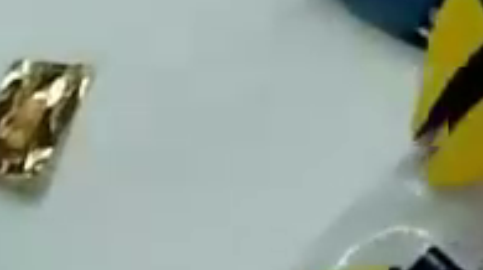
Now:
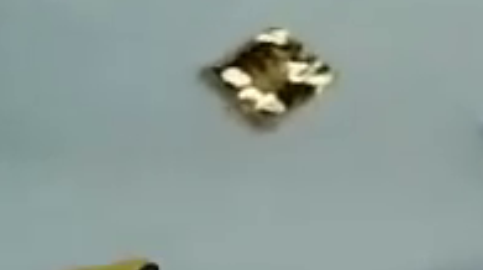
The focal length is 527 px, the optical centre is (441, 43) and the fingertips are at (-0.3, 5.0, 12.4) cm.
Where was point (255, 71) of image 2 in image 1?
[8, 128]
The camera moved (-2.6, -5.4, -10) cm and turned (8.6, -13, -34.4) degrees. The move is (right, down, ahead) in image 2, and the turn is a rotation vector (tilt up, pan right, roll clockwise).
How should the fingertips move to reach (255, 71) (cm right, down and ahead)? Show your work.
Same point in image 1: (8, 128)
Lens distortion: too large to triangulate
Estimated depth ≈ 30.4 cm
Right of the camera ≈ -11.3 cm
Down from the camera ≈ 1.7 cm
Offset = (right, down, depth) − fingertips = (-11.3, 1.7, 30.4) − (-0.3, 5.0, 12.4) = (-11.0, -3.3, 18.0) cm
If I closed now, would that point be between the fingertips? no
